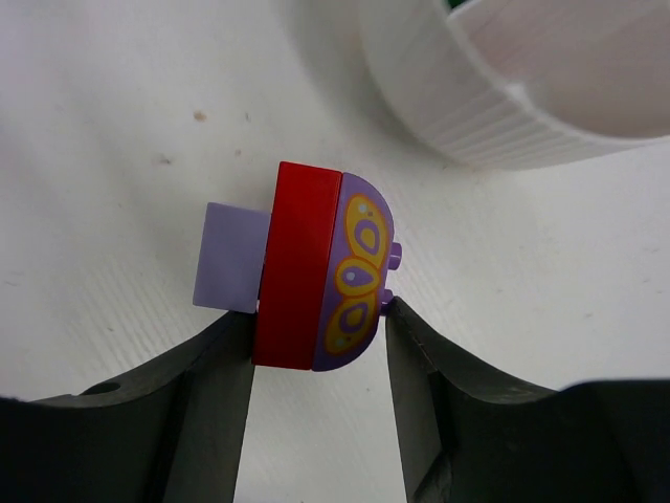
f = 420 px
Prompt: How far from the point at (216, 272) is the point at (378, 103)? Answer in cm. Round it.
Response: 13

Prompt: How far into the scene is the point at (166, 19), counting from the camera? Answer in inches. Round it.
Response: 8

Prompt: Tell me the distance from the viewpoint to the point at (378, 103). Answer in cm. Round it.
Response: 21

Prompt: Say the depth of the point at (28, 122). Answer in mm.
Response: 185

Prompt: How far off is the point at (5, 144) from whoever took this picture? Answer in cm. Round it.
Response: 18

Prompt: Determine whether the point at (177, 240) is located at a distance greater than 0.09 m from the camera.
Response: yes

